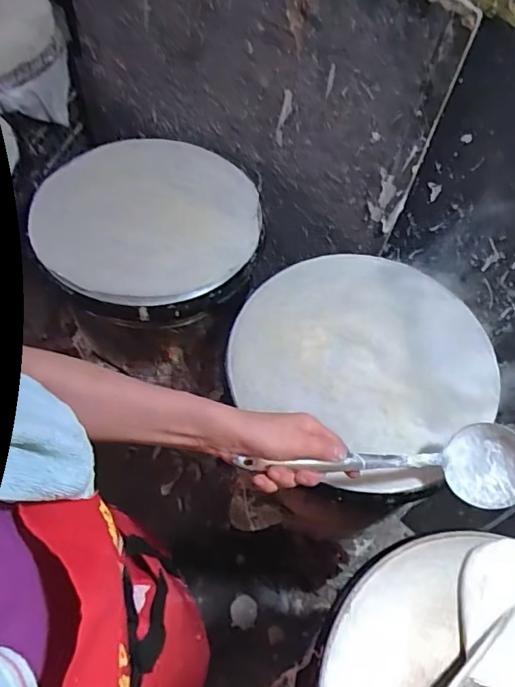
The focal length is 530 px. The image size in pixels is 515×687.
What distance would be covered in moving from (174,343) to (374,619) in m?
0.542

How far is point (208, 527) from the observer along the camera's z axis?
5.110 ft

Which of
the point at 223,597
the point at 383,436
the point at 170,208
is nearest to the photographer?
the point at 383,436

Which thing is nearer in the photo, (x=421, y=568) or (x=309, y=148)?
(x=421, y=568)

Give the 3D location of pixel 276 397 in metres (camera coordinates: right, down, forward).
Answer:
(0.027, 0.075, 0.740)

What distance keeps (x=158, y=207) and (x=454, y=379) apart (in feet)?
1.842

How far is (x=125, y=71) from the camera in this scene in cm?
117.4

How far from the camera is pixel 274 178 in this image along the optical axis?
42.83 inches

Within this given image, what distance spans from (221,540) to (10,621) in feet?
4.477

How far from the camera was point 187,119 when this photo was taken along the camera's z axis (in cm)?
114.8

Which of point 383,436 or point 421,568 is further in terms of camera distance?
point 383,436

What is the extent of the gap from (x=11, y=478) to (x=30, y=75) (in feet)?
3.741

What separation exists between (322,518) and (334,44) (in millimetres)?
758

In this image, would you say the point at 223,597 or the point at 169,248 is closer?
the point at 169,248

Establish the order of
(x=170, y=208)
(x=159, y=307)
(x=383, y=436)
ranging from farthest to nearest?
(x=170, y=208) → (x=159, y=307) → (x=383, y=436)

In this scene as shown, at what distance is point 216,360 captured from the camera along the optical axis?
1.040 m

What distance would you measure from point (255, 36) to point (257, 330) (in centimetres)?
50.8

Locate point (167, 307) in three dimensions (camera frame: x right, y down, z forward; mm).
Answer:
(-140, -57, 820)

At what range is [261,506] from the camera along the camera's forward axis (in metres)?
0.928

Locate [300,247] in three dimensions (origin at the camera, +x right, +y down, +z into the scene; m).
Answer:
(0.094, -0.209, 1.141)

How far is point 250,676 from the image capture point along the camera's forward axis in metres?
1.355

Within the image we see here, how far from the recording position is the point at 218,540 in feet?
5.081

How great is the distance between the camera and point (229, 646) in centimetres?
141.3
